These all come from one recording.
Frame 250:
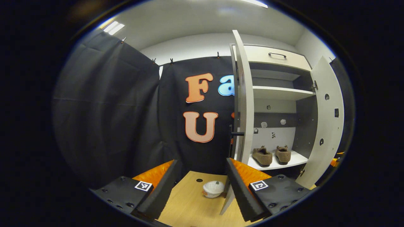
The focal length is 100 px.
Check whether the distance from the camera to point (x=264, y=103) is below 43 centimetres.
No.
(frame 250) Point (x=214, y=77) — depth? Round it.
About 80 centimetres.
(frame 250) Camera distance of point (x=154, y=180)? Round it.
Approximately 8 centimetres.
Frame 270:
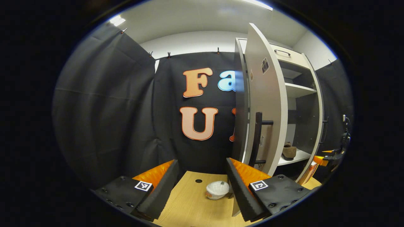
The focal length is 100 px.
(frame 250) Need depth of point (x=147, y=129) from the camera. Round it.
I'd estimate 75 centimetres.
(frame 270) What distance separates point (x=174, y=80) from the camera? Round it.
Somewhere near 80 centimetres.
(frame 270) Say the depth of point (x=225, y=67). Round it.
Estimated at 76 centimetres.
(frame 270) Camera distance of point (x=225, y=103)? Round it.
74 centimetres.
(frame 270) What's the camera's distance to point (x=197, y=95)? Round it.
77 centimetres or so.
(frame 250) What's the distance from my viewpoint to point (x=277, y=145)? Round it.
Somewhere near 61 centimetres.
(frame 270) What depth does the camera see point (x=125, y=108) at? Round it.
Looks like 55 centimetres.
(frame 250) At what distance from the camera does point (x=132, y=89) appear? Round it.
About 65 centimetres.
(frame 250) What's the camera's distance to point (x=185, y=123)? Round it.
Approximately 84 centimetres.
